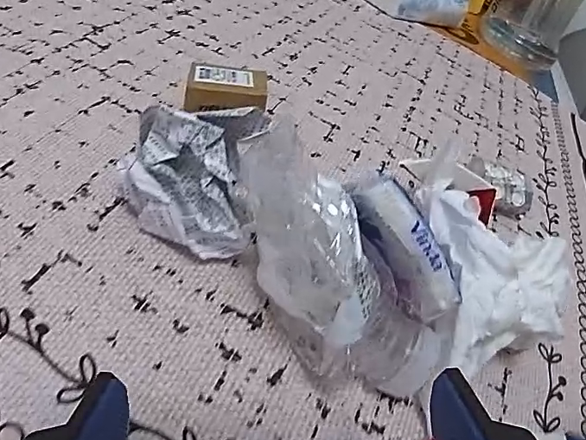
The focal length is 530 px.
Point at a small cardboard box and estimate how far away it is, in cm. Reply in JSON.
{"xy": [212, 88], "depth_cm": 28.5}
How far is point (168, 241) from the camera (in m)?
0.235
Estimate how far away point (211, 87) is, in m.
0.285
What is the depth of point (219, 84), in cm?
28.8
